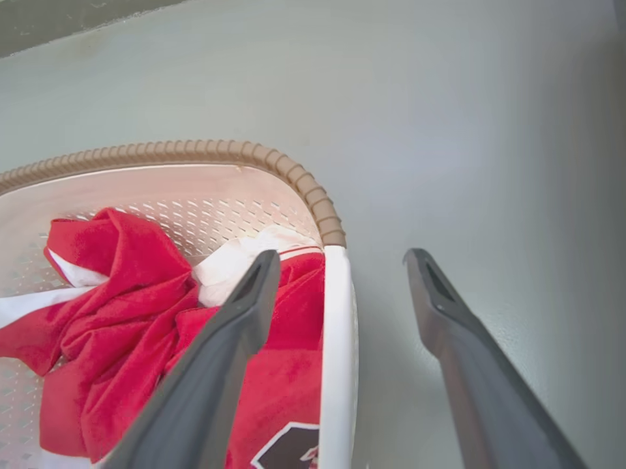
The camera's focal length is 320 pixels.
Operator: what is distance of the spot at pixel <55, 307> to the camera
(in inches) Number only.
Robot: 9.6
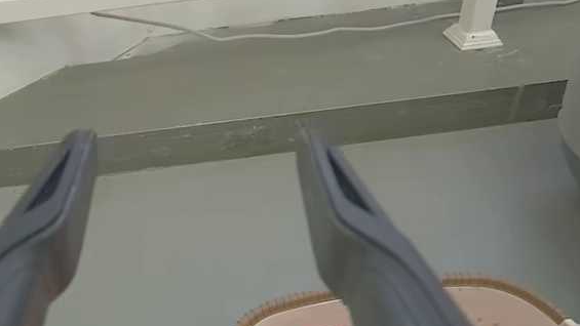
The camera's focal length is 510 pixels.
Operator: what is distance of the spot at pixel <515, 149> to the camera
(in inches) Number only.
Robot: 32.6
